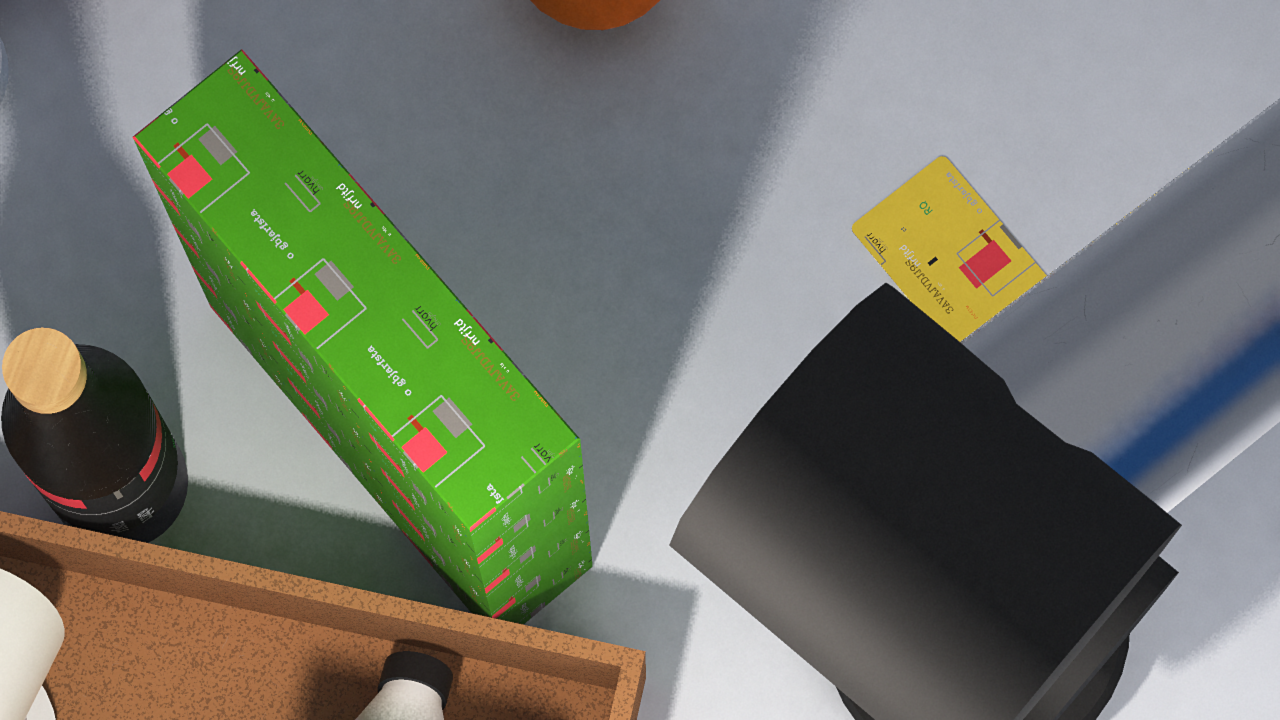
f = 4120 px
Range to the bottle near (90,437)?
Depth: 1.63 m.
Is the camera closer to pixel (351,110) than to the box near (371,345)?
no
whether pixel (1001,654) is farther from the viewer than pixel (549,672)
no
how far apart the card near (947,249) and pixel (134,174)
I get 0.36 m.
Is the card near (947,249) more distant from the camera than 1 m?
yes
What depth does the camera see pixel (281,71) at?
1.84 m from the camera.
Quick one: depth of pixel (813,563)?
Close to 1.13 m.
